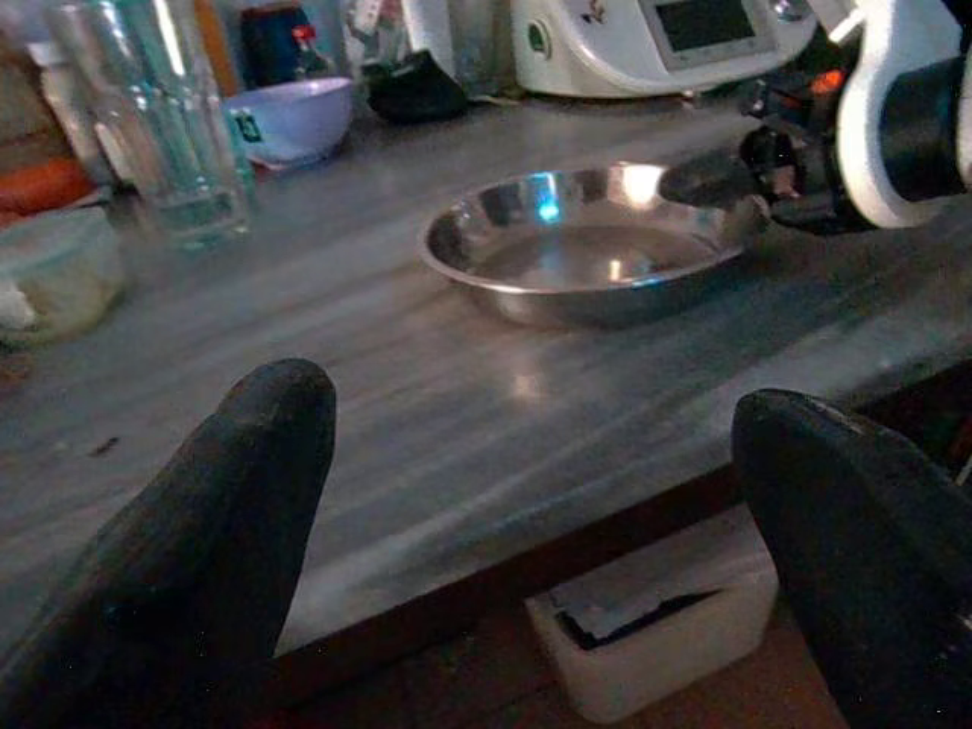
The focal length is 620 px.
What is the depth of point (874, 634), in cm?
6.7
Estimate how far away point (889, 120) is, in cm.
21.7
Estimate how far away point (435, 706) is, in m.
0.842
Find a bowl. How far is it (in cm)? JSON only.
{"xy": [585, 246], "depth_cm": 30.4}
